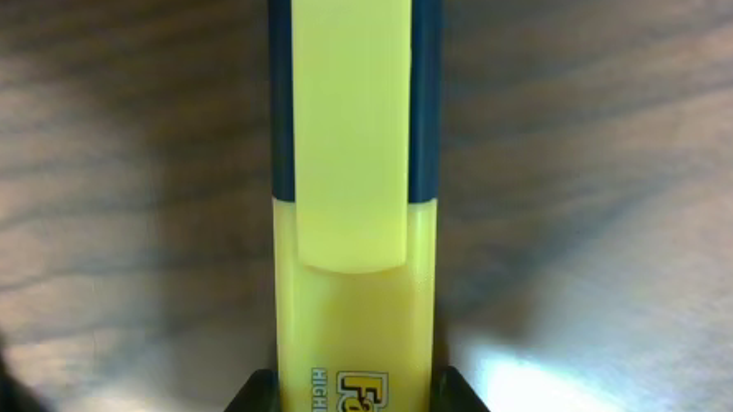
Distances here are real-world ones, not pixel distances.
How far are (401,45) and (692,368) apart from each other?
0.255ft

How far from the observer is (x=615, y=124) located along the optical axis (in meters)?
0.087

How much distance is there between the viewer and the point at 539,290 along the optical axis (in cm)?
9.4

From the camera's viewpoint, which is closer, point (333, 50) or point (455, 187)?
point (333, 50)

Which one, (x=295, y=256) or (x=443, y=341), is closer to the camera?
(x=295, y=256)

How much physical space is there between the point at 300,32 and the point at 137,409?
7.9cm

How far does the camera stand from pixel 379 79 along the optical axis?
0.070 metres

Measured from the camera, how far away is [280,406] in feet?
0.272

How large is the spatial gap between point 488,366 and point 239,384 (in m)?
0.046

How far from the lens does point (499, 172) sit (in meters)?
0.089

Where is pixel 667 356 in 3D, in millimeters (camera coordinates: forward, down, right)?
(95, 27, 54)

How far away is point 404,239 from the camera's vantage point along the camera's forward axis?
7.5 cm

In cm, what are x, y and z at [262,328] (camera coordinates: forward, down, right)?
(9.7, 2.2, -1.9)

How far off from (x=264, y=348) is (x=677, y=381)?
7.5 cm

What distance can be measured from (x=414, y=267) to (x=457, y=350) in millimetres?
29

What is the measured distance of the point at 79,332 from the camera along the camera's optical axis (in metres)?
0.098

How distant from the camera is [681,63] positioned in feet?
0.278

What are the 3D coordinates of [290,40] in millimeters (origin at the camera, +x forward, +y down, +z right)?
(70, -22, -10)

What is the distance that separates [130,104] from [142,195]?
1.6 centimetres

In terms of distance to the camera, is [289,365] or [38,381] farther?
[38,381]

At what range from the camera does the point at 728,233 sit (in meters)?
0.090
